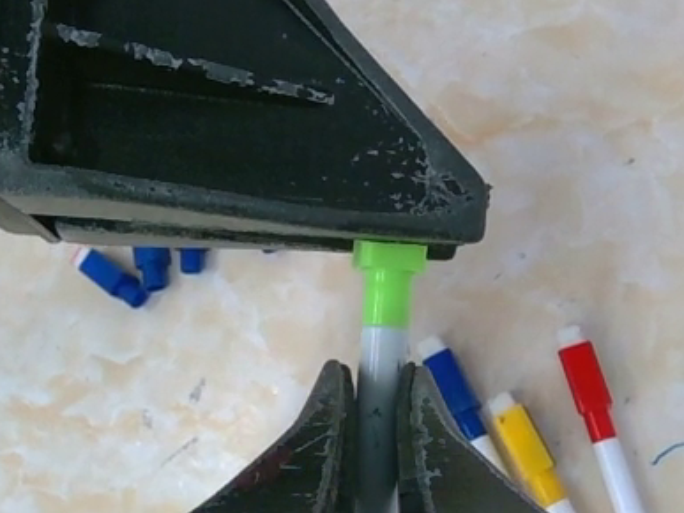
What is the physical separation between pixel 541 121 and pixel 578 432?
12.4 centimetres

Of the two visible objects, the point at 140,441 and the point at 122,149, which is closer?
the point at 122,149

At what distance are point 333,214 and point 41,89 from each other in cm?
4.9

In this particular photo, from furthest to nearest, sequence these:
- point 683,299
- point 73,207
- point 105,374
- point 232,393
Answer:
point 105,374
point 232,393
point 683,299
point 73,207

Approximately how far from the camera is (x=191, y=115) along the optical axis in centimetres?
13.3

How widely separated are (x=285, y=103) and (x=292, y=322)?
18.6cm

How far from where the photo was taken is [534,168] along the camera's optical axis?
29.8cm

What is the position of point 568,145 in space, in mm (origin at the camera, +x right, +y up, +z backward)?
(89, 43, -296)

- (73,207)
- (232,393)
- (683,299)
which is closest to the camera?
(73,207)

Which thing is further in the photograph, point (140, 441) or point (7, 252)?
point (7, 252)

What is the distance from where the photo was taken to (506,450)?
266 millimetres

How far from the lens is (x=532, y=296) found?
0.927 ft

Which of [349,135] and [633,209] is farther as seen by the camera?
[633,209]

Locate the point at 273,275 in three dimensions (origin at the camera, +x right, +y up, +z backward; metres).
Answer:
(-0.028, -0.008, -0.325)

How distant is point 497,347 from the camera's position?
0.923ft

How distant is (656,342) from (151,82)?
0.664ft

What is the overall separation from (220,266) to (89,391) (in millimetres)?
79

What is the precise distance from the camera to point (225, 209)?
126mm

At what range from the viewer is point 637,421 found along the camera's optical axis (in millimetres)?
255

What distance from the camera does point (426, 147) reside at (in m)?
0.143

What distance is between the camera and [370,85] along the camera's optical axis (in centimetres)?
14.1

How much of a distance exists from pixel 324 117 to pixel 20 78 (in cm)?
5.0

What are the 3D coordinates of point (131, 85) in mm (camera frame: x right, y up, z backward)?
(-35, 28, -131)
